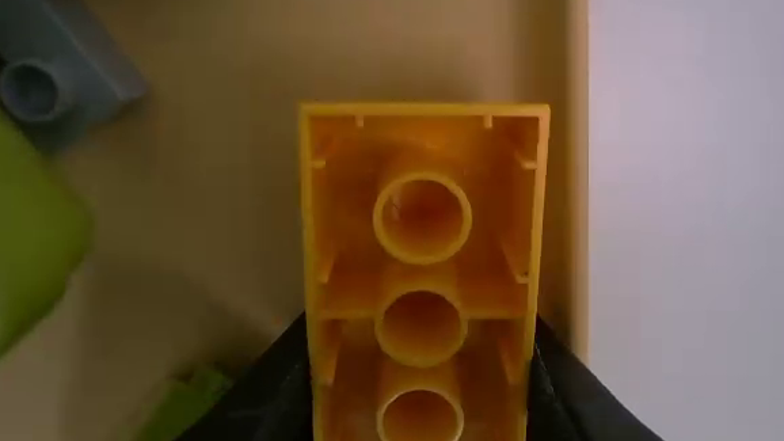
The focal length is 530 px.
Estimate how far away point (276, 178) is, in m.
0.096
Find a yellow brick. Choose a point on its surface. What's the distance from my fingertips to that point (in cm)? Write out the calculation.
Where the fingertips would meet: at (415, 339), depth ≈ 9.5 cm
Yellow brick: at (422, 280), depth ≈ 7.5 cm
Ahead = object depth - fingertip depth = 7.5 - 9.5 = -2.0 cm
Right of the fingertips ≈ 0.1 cm
Down from the fingertips ≈ -1.6 cm
Distance = √(ahead² + right² + down²) = √((-2.0)² + 0.1² + (-1.6)²) = 2.6 cm
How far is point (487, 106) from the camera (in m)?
0.071
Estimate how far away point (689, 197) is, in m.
0.103
